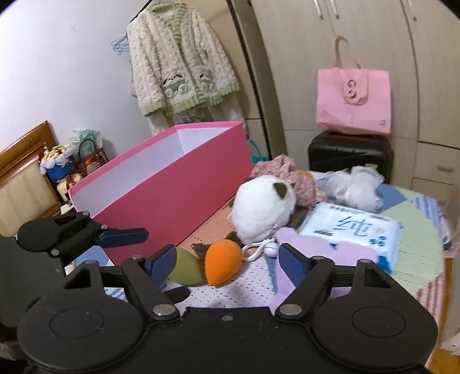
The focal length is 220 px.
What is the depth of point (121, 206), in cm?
22.8
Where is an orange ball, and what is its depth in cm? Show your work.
Pixel: (224, 255)
Edges: (216, 241), (228, 279)
Span in the image = √((228 - 216)² + (279 - 241)²) = 40 px
True span ≈ 4.3 cm
Distance from the camera = focal length · true span / span in the image = 220 · 4.3 / 40 = 23.6 cm
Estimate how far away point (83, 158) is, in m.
1.174
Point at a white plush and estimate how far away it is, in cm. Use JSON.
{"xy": [259, 209], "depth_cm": 23.5}
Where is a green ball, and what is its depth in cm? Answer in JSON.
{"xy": [186, 273], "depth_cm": 22.4}
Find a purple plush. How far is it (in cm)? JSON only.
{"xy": [345, 253], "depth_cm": 17.5}
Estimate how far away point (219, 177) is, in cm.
33.7
